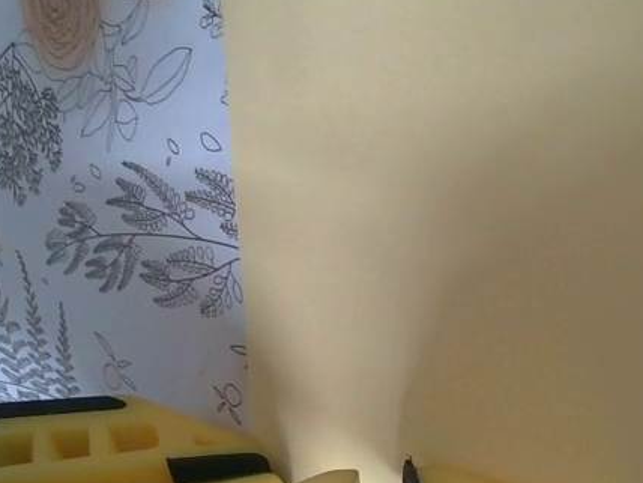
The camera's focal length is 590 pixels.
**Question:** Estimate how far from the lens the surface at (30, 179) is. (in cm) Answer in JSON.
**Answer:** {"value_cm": 18.7}

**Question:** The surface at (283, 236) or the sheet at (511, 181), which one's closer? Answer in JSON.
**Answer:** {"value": "sheet at (511, 181)"}

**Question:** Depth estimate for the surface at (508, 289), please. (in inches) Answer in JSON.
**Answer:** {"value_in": 3.6}

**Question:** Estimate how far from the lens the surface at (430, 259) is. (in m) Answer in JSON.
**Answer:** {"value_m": 0.100}

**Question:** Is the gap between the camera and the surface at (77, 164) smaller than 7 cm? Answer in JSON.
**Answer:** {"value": false}

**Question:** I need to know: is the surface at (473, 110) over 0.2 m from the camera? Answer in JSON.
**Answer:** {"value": false}

